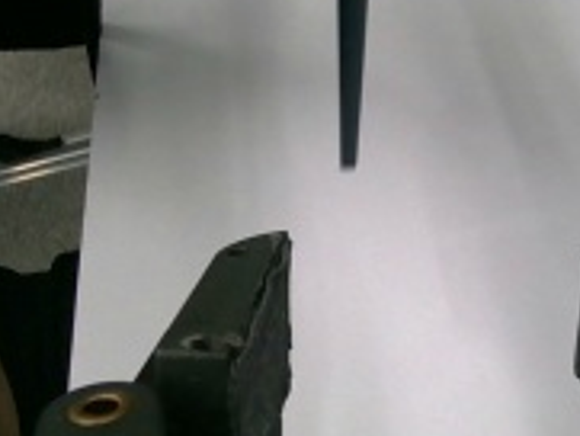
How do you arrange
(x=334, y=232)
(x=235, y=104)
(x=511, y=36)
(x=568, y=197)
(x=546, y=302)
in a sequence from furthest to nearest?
(x=235, y=104) → (x=511, y=36) → (x=334, y=232) → (x=568, y=197) → (x=546, y=302)

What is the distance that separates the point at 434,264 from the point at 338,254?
0.039m

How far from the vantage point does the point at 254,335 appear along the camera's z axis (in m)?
0.080

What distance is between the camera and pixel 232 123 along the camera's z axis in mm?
340

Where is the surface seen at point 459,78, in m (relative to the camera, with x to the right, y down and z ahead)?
(0.079, -0.064, 0.316)

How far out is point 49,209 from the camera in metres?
1.254

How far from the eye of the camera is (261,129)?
33.2 cm

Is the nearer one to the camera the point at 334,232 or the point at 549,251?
the point at 549,251

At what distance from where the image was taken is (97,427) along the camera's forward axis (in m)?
0.068

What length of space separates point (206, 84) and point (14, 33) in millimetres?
894

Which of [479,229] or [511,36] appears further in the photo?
[511,36]

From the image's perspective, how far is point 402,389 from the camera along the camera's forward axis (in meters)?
0.235

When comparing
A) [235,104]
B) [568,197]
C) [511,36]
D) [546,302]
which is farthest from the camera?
[235,104]

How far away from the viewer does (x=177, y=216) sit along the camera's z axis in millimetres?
313

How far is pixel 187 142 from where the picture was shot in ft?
1.117

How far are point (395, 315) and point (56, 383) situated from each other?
24.0 cm

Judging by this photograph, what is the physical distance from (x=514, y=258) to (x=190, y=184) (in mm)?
149

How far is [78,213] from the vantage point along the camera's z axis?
1.229 m

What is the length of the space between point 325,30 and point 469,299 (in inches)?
6.99

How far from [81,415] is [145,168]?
0.273m

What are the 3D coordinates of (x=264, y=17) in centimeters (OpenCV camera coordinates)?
(-1.3, -10.8, 38.4)

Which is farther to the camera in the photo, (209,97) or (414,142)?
(209,97)

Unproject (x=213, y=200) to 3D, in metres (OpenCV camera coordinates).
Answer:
(-0.033, -0.008, 0.313)
